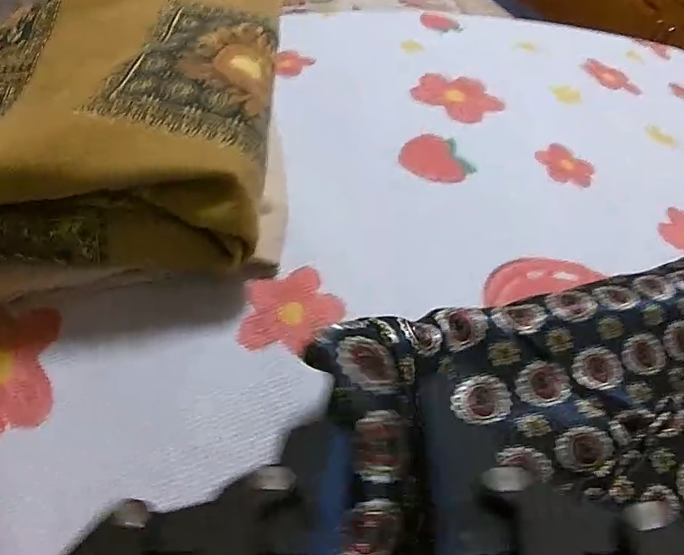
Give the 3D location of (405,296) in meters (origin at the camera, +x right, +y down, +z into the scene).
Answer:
(0.020, 0.006, 0.149)

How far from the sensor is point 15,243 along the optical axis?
0.119 m

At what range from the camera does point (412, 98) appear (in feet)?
0.733

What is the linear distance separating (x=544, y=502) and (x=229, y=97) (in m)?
0.137

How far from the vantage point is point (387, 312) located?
14.4 cm

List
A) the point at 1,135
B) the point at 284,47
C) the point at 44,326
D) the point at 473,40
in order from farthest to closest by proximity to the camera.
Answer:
the point at 473,40 → the point at 284,47 → the point at 44,326 → the point at 1,135

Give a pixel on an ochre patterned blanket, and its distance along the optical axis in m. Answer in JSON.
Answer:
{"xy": [96, 122], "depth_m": 0.115}

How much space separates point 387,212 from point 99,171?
0.332 feet

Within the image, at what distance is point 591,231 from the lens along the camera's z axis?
0.581 feet

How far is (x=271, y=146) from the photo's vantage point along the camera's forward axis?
0.187m

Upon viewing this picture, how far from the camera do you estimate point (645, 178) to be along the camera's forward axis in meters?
0.210

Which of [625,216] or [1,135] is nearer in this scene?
[1,135]

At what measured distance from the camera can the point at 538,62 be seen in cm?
27.8

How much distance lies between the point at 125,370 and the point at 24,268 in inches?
1.88

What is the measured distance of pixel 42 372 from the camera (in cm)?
12.3

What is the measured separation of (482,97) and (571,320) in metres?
0.145

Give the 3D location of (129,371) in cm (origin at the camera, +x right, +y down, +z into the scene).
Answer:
(-6.3, 2.8, 12.8)

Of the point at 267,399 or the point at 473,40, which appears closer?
the point at 267,399
